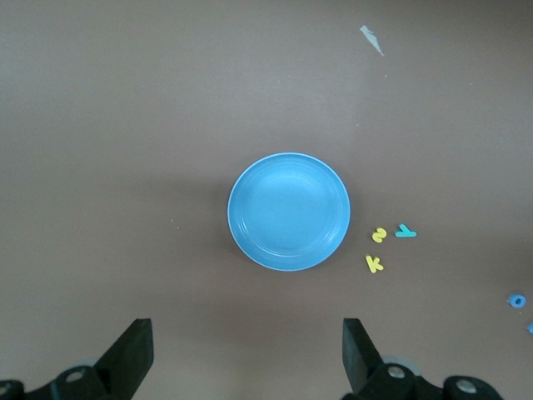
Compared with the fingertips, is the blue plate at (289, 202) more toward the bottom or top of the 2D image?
top

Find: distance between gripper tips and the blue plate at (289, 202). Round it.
38cm

